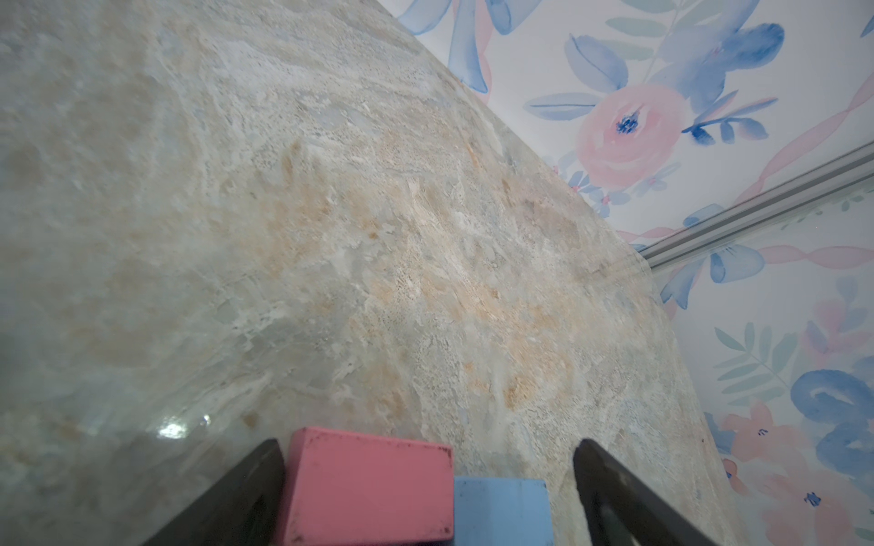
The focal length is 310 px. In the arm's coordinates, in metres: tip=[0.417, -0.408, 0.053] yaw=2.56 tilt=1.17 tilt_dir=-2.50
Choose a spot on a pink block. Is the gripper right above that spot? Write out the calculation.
Pink block: at (369, 487)
Going straight down, the gripper lands at: (391, 456)
Error right in the picture ~ -0.008 m
Error up in the picture ~ -0.009 m
Picture right, in the arm's axes = (cos(yaw), sin(yaw)) = (cos(2.56), sin(2.56)) = (-0.836, 0.549)
Picture up, in the arm's axes = (-sin(yaw), cos(yaw)) = (-0.549, -0.836)
Move = error right * picture right + error up * picture up = -0.008 * (-0.836, 0.549) + (-0.009) * (-0.549, -0.836) = (0.012, 0.003) m
Target = tip + move = (0.417, -0.408) + (0.012, 0.003) = (0.429, -0.405) m
Distance to move = sqrt(0.012**2 + 0.003**2) = 0.012 m
Lined up (within 0.02 m)? 0.012 < 0.02, so yes
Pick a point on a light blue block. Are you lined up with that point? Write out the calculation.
Light blue block: at (501, 511)
Going straight down, the gripper lands at: (391, 456)
Error right in the picture ~ 0.055 m
Error up in the picture ~ -0.016 m
Picture right, in the arm's axes = (cos(yaw), sin(yaw)) = (cos(2.56), sin(2.56)) = (-0.836, 0.549)
Picture up, in the arm's axes = (-sin(yaw), cos(yaw)) = (-0.549, -0.836)
Move = error right * picture right + error up * picture up = 0.055 * (-0.836, 0.549) + (-0.016) * (-0.549, -0.836) = (-0.037, 0.044) m
Target = tip + move = (0.417, -0.408) + (-0.037, 0.044) = (0.380, -0.364) m
Distance to move = sqrt((-0.037)**2 + 0.044**2) = 0.057 m
Lined up (within 0.02 m)? 0.057 >= 0.02, so no
